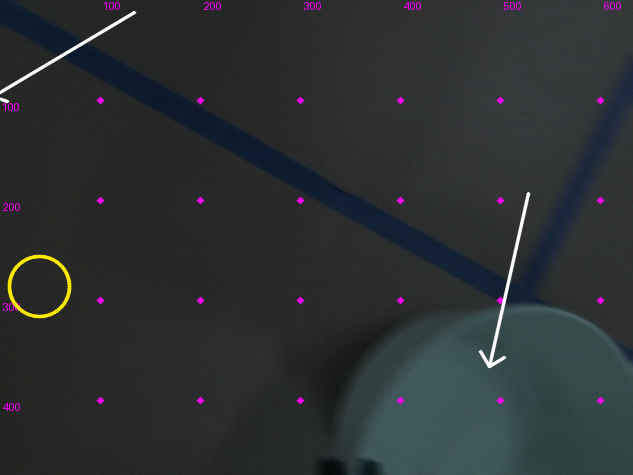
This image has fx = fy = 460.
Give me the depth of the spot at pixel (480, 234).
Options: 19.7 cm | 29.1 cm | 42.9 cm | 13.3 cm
19.7 cm
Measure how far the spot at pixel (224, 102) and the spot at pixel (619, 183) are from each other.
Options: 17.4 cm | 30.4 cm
17.4 cm
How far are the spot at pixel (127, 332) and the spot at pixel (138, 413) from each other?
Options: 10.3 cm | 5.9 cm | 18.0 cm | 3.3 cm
3.3 cm
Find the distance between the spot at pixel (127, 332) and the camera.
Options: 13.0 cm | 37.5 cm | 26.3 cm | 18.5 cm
18.5 cm
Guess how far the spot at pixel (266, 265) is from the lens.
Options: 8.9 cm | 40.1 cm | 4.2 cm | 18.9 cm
18.9 cm
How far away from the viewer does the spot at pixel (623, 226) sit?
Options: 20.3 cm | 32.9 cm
20.3 cm
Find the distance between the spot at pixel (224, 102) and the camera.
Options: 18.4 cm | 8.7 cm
18.4 cm
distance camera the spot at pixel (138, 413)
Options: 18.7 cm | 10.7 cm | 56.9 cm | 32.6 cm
18.7 cm
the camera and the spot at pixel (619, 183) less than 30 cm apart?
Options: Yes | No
Yes
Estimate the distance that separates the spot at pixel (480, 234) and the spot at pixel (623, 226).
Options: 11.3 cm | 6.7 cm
6.7 cm
